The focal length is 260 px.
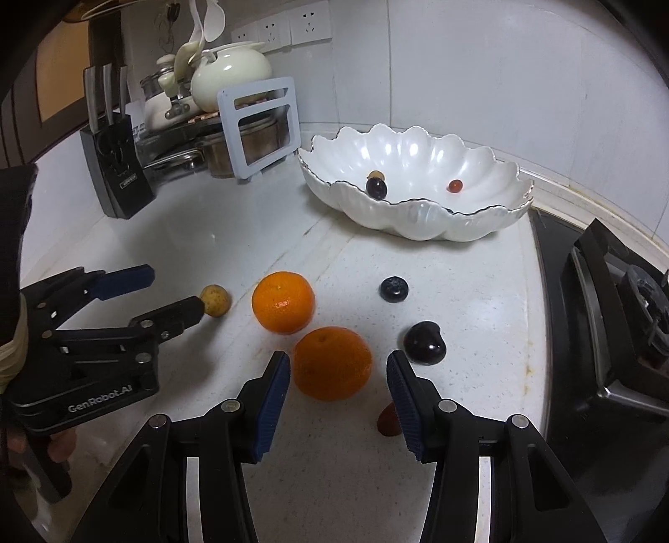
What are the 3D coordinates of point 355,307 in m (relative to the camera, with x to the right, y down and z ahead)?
(0.014, 0.016, 0.200)

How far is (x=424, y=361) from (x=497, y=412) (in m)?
0.065

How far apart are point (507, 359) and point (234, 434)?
0.597ft

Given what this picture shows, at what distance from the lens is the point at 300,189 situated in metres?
0.355

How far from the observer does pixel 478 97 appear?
28.0 cm

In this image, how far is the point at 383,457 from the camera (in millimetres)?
122

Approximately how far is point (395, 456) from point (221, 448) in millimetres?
107

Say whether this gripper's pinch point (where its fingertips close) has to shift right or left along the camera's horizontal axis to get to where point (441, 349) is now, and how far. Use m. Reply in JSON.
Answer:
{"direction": "right", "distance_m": 0.063}

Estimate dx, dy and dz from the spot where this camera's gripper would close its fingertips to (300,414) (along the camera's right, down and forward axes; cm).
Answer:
(-2.5, 4.2, 1.5)

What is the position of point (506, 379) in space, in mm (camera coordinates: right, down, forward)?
(119, 65, 146)

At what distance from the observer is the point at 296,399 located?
15.1 centimetres

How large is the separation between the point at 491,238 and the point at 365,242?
0.149m

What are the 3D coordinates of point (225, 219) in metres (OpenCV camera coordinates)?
(-0.150, -0.089, 0.312)

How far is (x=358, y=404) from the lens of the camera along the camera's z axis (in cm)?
14.7

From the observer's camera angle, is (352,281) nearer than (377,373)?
No

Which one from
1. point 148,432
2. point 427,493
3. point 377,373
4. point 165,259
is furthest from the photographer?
point 165,259

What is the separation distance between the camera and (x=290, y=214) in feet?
0.999

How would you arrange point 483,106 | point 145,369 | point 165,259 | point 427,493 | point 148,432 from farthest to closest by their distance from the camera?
1. point 483,106
2. point 165,259
3. point 427,493
4. point 145,369
5. point 148,432

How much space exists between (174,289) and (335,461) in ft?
0.715

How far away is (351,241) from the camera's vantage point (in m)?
0.259

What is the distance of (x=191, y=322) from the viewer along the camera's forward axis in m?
0.141

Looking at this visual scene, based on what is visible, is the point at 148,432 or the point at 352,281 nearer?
the point at 148,432

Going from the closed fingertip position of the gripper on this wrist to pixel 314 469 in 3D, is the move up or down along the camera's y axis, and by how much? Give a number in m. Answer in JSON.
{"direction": "down", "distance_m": 0.067}

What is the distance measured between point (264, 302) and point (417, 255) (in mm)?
150

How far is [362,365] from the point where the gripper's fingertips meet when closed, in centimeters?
1.4

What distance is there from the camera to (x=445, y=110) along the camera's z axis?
0.326m

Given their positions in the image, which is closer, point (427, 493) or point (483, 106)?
point (427, 493)
